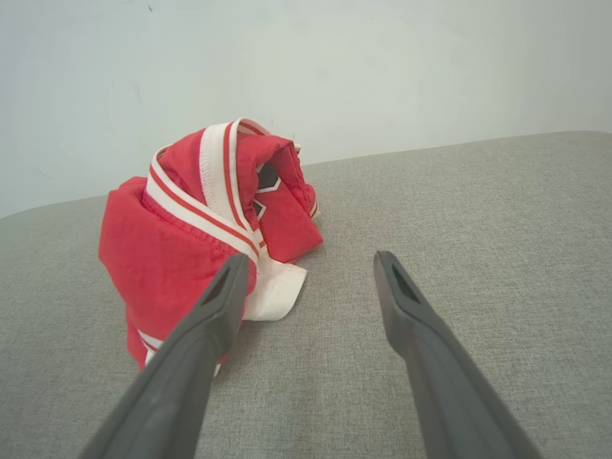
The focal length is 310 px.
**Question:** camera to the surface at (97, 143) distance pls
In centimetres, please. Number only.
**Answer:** 68.4

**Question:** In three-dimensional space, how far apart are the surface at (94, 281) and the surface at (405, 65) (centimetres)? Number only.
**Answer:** 55.0

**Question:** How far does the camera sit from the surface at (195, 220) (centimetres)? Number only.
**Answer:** 19.2

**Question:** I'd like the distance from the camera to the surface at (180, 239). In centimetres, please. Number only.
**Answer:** 18.0

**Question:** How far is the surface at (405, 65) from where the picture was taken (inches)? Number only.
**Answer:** 21.2

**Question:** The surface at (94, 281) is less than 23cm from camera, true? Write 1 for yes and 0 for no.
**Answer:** 0

